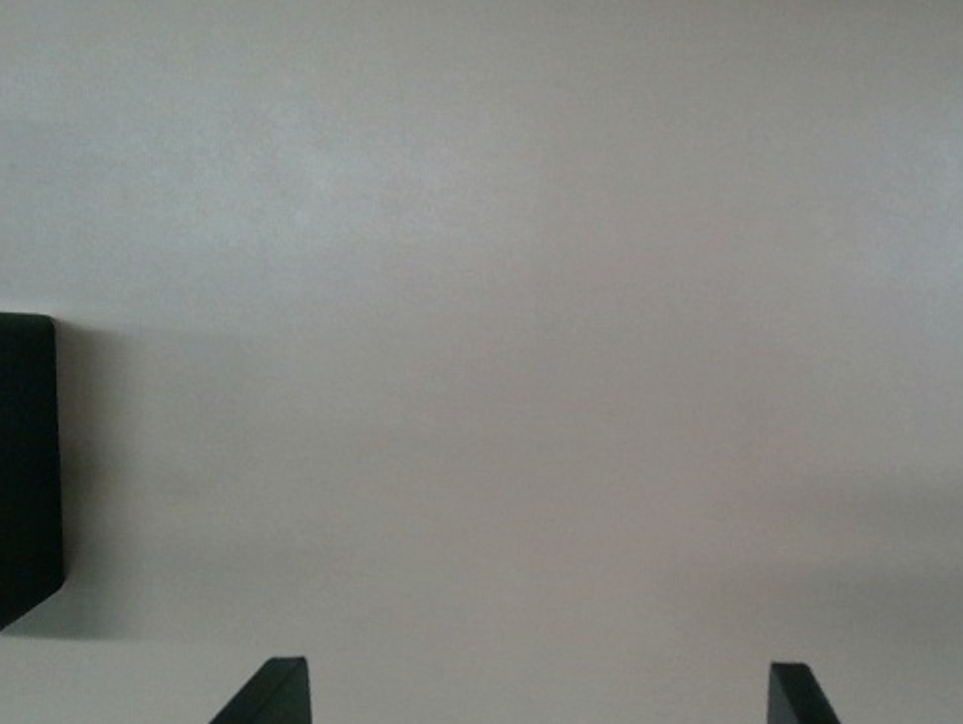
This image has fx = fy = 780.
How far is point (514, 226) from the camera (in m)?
0.58
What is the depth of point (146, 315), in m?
0.59
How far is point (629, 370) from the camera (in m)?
0.59
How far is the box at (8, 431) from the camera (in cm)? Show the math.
True span ≈ 22.0 cm
Endpoints: (8, 313), (8, 626)
Apparent span = 626 − 313 = 313 px
Distance = focal length × true span ÷ apparent span = 780 × 22.0 ÷ 313 = 54.8 cm
